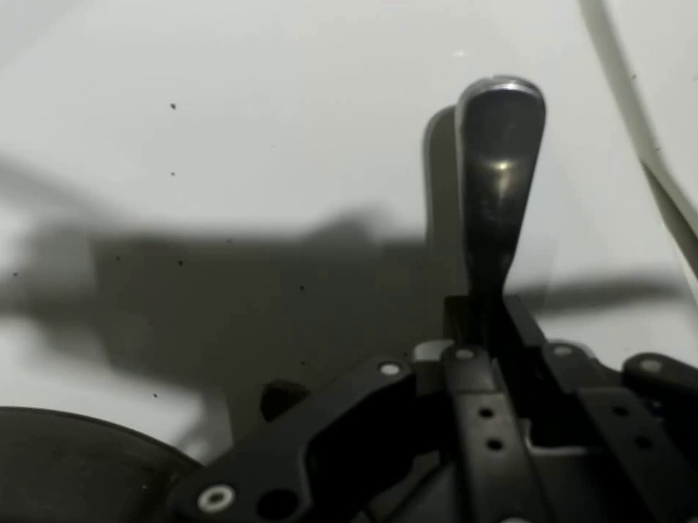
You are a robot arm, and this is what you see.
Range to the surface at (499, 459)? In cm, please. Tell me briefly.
It's about 8.3 centimeters away.
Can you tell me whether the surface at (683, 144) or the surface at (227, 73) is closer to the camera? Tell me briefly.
Looks like the surface at (227, 73).
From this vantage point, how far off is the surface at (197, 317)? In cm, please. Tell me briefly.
It's 18.4 centimeters away.
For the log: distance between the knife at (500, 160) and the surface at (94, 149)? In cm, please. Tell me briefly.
Looks like 11.3 centimeters.
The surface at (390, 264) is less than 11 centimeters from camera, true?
no
